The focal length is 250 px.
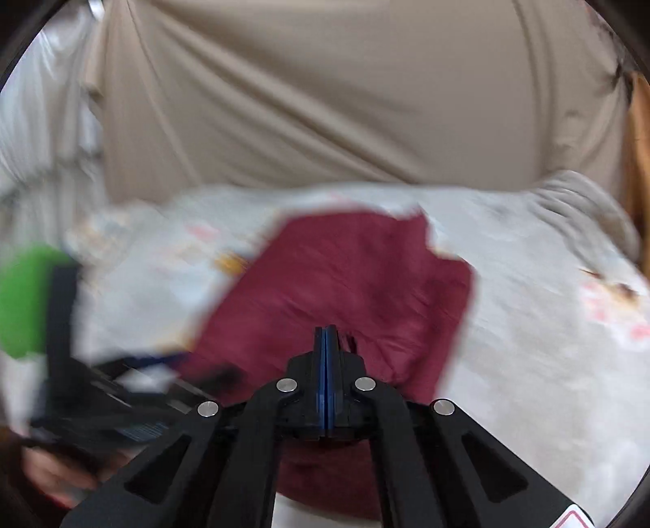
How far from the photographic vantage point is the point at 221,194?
0.636 metres

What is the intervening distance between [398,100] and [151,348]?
610 millimetres

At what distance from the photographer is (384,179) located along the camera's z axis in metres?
0.539

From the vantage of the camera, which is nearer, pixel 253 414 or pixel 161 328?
pixel 253 414

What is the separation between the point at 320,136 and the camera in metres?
0.490

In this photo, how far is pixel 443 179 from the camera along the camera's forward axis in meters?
0.495

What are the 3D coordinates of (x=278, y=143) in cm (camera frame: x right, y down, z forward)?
(-11.1, -29.8, 51.7)

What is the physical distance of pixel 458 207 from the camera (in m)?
0.434

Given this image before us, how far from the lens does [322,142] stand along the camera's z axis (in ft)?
1.635

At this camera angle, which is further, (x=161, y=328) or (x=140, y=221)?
(x=140, y=221)

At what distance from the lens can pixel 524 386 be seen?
170mm

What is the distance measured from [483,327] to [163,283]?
0.565 metres

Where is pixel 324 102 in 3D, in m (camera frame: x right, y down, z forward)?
(-0.003, -0.345, 0.424)

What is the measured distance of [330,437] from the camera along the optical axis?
6.6 centimetres

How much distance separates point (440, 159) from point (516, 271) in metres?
0.297

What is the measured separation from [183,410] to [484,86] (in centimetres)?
62.6

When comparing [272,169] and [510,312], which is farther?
[272,169]
